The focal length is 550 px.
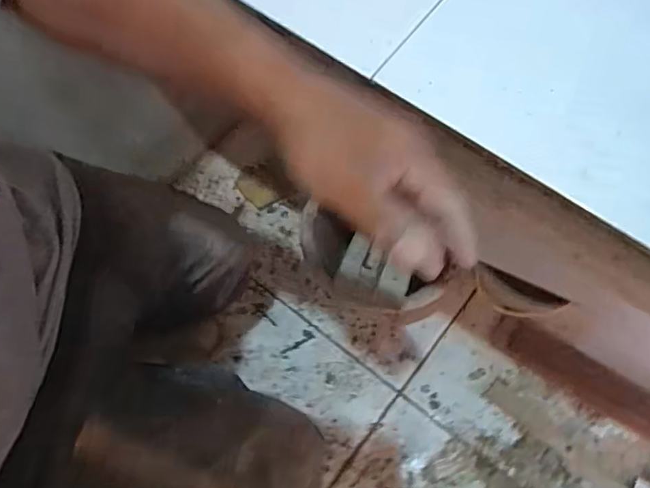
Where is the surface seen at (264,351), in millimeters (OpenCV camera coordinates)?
(-114, 210, 1067)

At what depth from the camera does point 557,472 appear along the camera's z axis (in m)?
0.92

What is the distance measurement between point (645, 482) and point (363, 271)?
618mm

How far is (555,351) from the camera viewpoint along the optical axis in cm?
99.4

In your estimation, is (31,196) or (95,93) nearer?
(31,196)

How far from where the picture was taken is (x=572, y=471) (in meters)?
0.92

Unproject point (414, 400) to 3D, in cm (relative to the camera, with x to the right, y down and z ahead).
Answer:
(17.0, 29.5, 100.1)

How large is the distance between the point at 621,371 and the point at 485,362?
0.826 feet

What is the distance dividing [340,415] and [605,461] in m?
0.48

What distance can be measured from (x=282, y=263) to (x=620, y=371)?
0.69m

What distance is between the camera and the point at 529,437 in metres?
0.95

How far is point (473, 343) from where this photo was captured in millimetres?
1013

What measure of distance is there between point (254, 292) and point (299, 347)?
148 millimetres

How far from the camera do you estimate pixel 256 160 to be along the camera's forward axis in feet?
3.93

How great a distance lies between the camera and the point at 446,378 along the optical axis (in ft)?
3.30

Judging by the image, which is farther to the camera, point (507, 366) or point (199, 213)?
point (507, 366)

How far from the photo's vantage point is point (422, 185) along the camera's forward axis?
1.011ft

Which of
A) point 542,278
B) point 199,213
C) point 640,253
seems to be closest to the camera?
point 640,253

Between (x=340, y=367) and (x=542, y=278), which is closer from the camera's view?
(x=542, y=278)

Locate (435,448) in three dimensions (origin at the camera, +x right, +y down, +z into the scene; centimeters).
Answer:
(20.4, 37.3, 96.6)

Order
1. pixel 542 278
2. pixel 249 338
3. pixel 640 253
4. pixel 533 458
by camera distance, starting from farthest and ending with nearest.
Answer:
1. pixel 249 338
2. pixel 533 458
3. pixel 542 278
4. pixel 640 253

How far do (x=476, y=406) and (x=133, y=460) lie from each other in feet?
2.39

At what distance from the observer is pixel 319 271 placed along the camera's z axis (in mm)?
1113
